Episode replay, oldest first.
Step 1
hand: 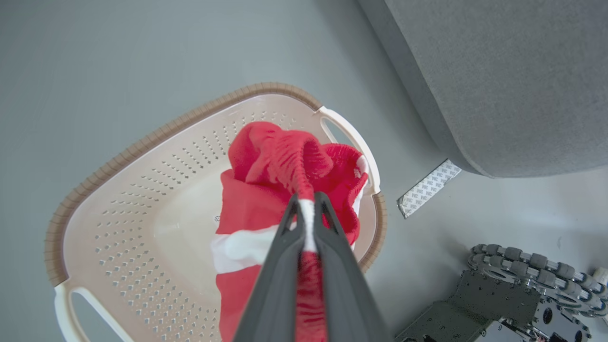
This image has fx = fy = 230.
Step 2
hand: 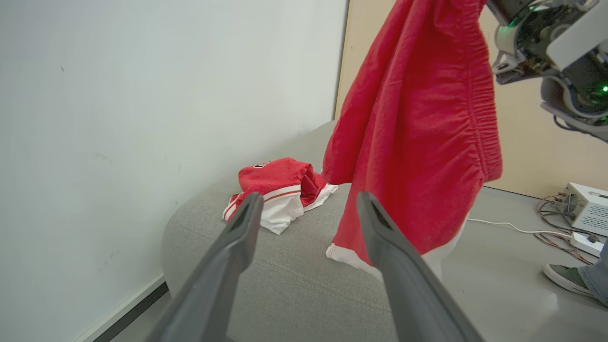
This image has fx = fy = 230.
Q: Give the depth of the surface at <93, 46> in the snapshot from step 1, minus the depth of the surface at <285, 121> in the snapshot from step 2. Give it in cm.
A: -73.5 centimeters
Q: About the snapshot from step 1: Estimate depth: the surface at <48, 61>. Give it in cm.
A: 32.0 centimeters
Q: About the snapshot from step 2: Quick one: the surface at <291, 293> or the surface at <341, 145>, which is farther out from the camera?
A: The surface at <291, 293>
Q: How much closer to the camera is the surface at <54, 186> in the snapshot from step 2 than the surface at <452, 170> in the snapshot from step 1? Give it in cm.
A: 11.0 centimeters
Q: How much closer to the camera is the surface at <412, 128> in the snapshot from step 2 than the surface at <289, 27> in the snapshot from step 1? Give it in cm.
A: 22.3 centimeters
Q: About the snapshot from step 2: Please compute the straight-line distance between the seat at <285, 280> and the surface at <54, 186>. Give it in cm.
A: 43.6 centimeters
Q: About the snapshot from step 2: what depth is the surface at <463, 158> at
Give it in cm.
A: 18.3 centimeters
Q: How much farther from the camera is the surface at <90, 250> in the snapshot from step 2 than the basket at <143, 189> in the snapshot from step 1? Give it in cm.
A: 19.9 centimeters
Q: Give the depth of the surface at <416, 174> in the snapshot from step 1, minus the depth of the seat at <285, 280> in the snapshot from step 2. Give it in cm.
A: 9.7 centimeters
